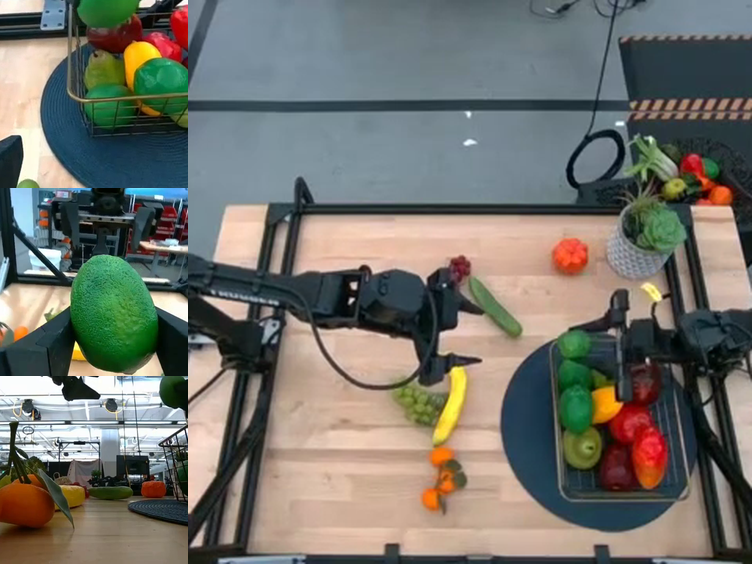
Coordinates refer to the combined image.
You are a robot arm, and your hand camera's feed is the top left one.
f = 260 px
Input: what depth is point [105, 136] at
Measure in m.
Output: 0.388 m.
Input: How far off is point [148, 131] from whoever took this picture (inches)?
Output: 15.5 in.
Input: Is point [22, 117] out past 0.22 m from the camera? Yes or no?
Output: Yes.
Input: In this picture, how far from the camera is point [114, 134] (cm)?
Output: 38.8 cm.
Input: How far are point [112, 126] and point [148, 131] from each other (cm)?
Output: 7.2 cm.
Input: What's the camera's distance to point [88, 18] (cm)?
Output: 21.1 cm.
